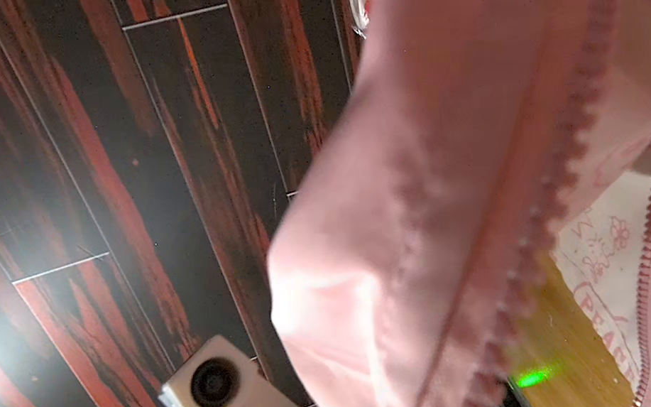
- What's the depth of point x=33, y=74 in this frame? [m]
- I'd estimate 0.550 m.
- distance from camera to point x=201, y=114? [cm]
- Roughly 59.6 cm.
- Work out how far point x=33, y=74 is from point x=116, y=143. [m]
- Somewhere around 0.097 m.
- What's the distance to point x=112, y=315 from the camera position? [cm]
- 67.9 cm, roughly.
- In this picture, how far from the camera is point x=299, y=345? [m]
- It's roughly 0.111 m from the lens.
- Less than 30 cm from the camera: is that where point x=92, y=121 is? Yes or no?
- No
